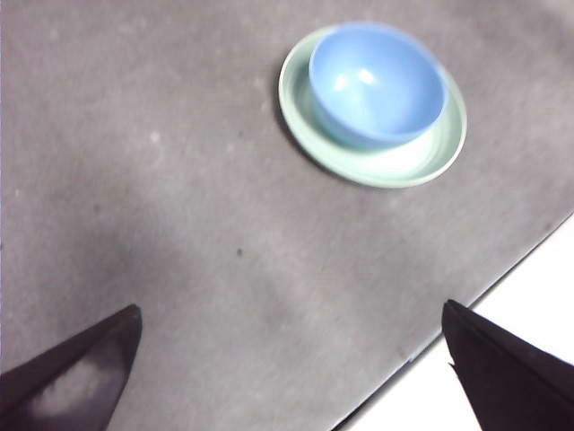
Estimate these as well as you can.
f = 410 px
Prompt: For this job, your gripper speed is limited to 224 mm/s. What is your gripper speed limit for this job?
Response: My gripper speed limit is 224 mm/s.

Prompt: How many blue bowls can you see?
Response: There is one blue bowl.

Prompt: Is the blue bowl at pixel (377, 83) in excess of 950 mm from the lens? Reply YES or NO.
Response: NO.

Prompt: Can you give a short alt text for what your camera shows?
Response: A blue bowl sits in a pale green dish on a speckled grey surface, with dark gripper fingers at the lower corners.

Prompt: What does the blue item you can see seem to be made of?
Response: Smooth, shiny plastic

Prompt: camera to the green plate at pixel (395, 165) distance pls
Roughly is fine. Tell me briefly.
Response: The camera sees the green plate at pixel (395, 165) at a depth of 417 mm.

